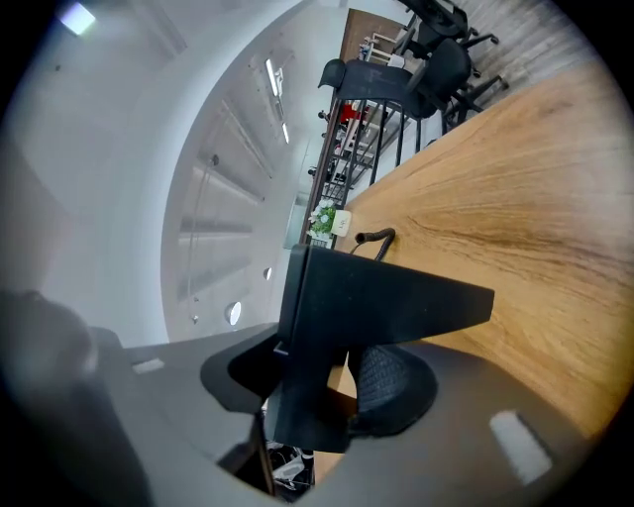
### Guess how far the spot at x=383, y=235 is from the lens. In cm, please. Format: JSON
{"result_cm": 30.0}

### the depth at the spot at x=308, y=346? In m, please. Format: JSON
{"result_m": 0.073}

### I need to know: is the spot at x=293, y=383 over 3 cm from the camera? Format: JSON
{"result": true}

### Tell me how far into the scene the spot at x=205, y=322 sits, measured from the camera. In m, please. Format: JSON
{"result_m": 3.240}

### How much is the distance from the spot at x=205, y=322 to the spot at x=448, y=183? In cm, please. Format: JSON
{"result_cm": 487.0}

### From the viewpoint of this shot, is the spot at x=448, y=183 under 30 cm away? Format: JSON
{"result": true}

